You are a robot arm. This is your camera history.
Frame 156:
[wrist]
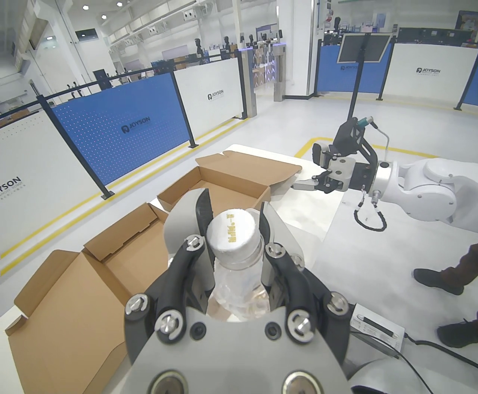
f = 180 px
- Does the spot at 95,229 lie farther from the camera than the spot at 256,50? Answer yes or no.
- no
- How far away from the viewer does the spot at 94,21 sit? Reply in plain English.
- Seen from the camera, the spot at 94,21 lies at a depth of 3.20 m.
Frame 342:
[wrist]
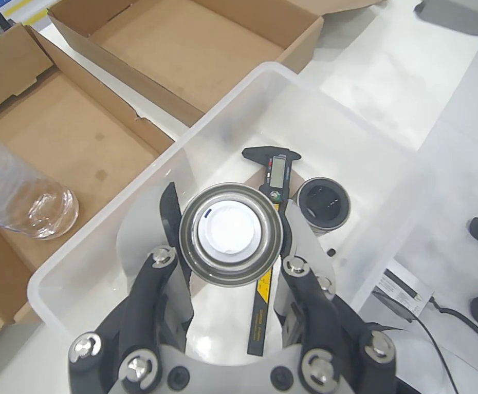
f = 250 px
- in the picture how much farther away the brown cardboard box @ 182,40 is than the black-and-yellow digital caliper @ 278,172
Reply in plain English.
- The brown cardboard box @ 182,40 is more remote from the camera than the black-and-yellow digital caliper @ 278,172 by 0.09 m.
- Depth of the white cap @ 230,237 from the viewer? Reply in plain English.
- The white cap @ 230,237 lies at roughly 0.11 m from the camera.
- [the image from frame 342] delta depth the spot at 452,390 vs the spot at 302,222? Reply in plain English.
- Depth-wise, the spot at 452,390 exceeds the spot at 302,222 by 0.42 m.
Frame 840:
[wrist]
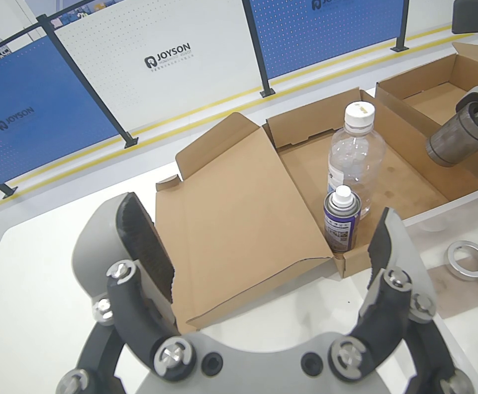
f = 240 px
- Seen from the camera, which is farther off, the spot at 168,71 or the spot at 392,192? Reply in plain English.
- Between the spot at 168,71 and the spot at 392,192, the greater distance from the camera belongs to the spot at 168,71.
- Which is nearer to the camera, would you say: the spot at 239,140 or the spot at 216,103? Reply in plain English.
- Of the spot at 239,140 and the spot at 216,103, the one in front from the camera's view is the spot at 239,140.
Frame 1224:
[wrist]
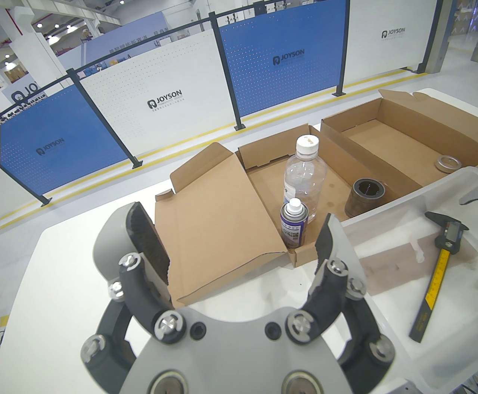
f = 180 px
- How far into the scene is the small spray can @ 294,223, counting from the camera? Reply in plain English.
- The small spray can @ 294,223 appears at a camera distance of 0.28 m.
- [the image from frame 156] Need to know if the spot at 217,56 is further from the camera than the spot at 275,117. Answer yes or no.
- no
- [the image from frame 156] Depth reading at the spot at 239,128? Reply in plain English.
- Relative to the camera, the spot at 239,128 sits at a depth of 3.22 m.
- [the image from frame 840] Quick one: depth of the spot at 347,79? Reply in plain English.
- The range from the camera to the spot at 347,79 is 2.14 m.
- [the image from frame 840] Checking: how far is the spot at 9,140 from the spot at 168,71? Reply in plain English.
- Taking depth into account, the spot at 9,140 and the spot at 168,71 are 1.66 m apart.
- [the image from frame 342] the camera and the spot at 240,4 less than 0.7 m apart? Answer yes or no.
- yes
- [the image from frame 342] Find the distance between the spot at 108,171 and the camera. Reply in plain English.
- The camera is separated from the spot at 108,171 by 0.31 m.
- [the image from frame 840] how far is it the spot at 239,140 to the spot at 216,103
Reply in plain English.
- The estimated distance from the spot at 216,103 to the spot at 239,140 is 2.13 m.
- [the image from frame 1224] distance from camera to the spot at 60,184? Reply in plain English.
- The distance from the camera to the spot at 60,184 is 2.36 m.
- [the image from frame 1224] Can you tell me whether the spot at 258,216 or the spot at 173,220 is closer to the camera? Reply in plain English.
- Of the spot at 258,216 and the spot at 173,220, the one in front from the camera's view is the spot at 258,216.
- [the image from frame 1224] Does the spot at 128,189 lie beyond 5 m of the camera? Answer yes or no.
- no
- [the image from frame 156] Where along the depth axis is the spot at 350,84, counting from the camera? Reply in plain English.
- From the lens, the spot at 350,84 is about 3.63 m away.
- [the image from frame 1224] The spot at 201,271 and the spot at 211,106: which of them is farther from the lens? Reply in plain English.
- Comparing how far the spot at 201,271 and the spot at 211,106 are from the camera, the farther is the spot at 211,106.
